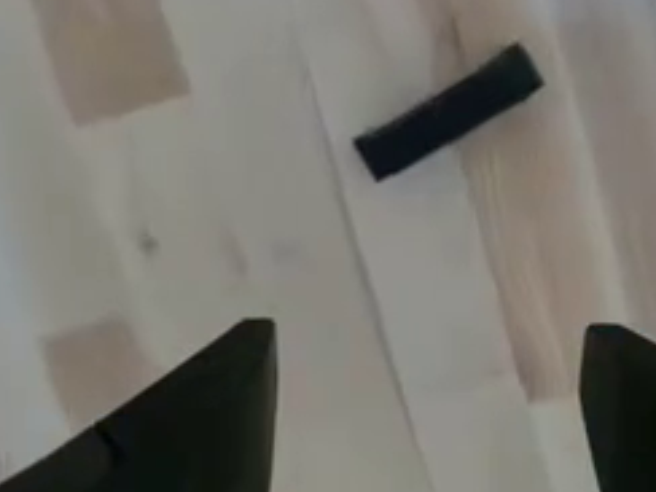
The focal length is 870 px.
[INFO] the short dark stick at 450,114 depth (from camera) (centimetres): 27.5
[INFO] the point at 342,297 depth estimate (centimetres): 32.9
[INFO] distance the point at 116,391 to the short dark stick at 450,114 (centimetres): 17.4
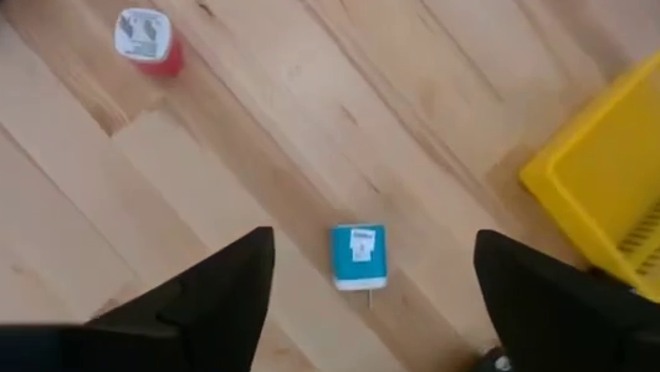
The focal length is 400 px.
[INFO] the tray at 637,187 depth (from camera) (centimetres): 30.8
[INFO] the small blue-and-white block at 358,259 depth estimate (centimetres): 24.7
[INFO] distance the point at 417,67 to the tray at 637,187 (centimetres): 19.8
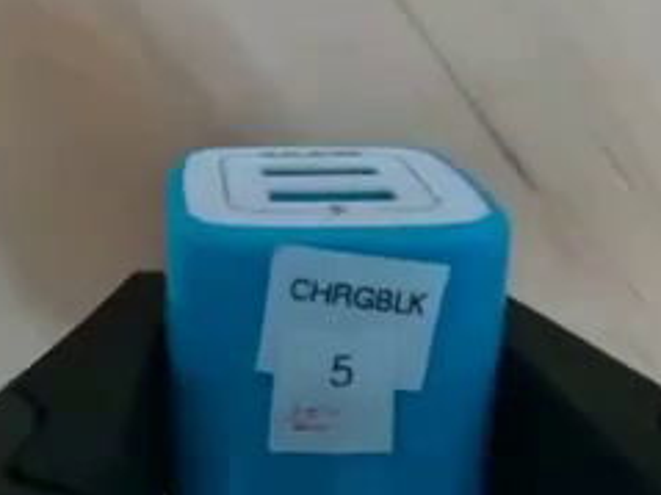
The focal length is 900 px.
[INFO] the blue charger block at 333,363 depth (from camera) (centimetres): 8.2
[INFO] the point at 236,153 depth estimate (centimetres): 10.0
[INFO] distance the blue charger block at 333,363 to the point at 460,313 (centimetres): 1.2
